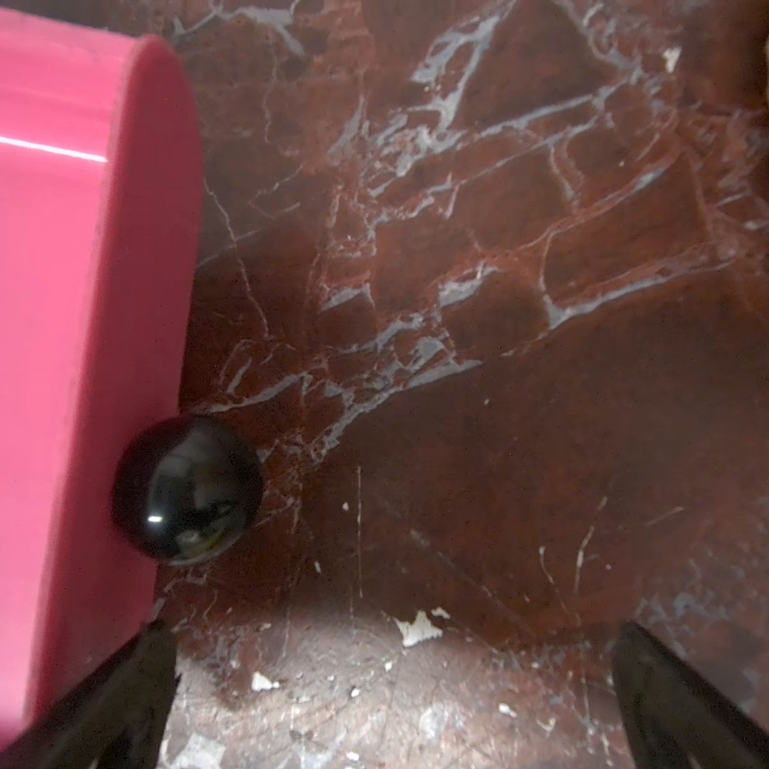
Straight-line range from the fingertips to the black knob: 2.1 inches.
